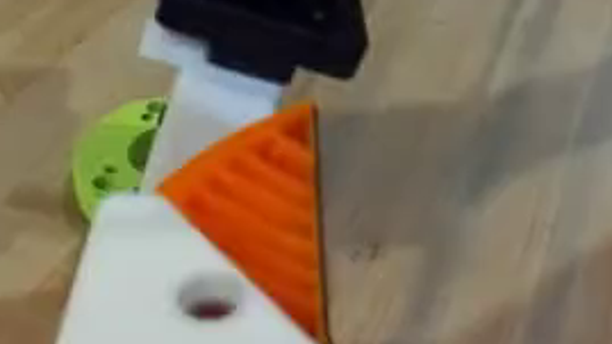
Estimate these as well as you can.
> From the camera, how far is the point at (32,315)?
0.343 m
> For this photo, is the point at (424,342) or the point at (594,222) closer to the camera?
the point at (424,342)
> From this vantage point, how far off is the point at (346,249)?
0.380 m
> What's the depth of the point at (488,160) in this frame?
0.429 m
> Depth to the point at (387,165), please.
0.423 m
> Report the depth value at the point at (32,96).
0.446 m
> Find the distance between the point at (488,160) and the point at (346,249).
0.099 m
